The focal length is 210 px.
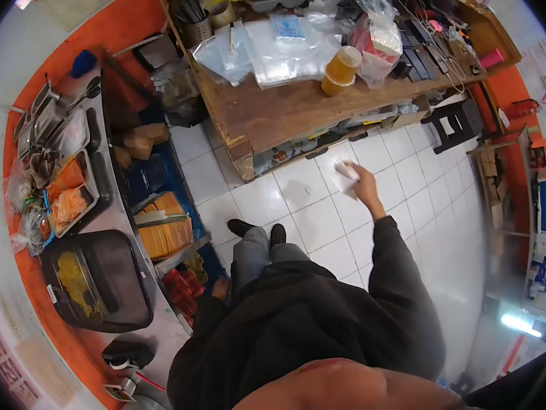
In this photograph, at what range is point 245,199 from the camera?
136.8 centimetres

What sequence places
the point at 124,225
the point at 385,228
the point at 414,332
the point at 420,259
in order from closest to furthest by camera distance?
the point at 414,332
the point at 385,228
the point at 124,225
the point at 420,259

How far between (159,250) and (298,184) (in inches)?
38.47

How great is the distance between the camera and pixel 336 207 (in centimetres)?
144.3

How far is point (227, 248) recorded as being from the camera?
1.354 meters

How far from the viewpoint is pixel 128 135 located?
3.214ft

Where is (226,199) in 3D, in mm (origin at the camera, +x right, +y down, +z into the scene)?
(-307, -38, 1384)

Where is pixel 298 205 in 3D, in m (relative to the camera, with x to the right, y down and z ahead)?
(0.174, 0.000, 1.427)

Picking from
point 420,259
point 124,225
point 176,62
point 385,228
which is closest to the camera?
point 385,228

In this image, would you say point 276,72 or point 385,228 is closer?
point 385,228

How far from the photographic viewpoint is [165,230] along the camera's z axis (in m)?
1.052

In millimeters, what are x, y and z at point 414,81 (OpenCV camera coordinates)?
(596, -512, 615)

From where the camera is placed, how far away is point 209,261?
1221 millimetres

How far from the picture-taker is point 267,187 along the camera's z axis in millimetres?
1384

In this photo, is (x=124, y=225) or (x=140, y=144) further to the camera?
(x=140, y=144)

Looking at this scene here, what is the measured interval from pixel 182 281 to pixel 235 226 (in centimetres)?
49.5

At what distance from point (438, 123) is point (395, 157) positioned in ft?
2.203

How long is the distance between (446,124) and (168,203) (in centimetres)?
248.5

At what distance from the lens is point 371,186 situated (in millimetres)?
519

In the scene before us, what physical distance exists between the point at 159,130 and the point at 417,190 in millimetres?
2055

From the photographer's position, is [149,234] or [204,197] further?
[204,197]

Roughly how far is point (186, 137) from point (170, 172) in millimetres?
336

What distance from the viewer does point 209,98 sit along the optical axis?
54.7 centimetres
